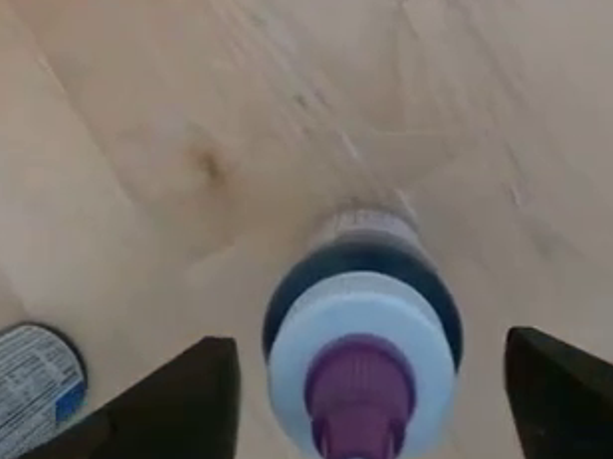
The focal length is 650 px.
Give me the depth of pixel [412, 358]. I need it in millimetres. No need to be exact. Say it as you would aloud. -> Eighty-three millimetres
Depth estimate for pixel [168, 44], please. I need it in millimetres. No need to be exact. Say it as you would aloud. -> One hundred seventy-nine millimetres
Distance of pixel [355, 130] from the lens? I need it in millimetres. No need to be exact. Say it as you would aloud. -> One hundred seventy-six millimetres
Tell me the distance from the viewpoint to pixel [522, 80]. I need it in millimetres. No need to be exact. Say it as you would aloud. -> One hundred seventy millimetres
